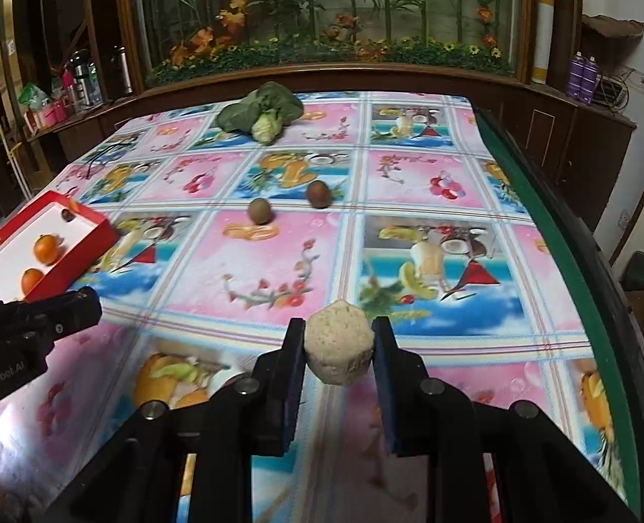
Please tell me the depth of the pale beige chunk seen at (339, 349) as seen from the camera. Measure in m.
~0.10 meters.
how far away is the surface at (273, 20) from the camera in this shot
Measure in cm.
~101 centimeters.
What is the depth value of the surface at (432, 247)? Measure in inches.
~10 inches.
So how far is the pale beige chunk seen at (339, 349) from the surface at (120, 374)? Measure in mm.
~170 millimeters.
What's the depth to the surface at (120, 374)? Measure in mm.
~173 millimeters.
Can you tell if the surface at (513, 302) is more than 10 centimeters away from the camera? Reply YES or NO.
YES.
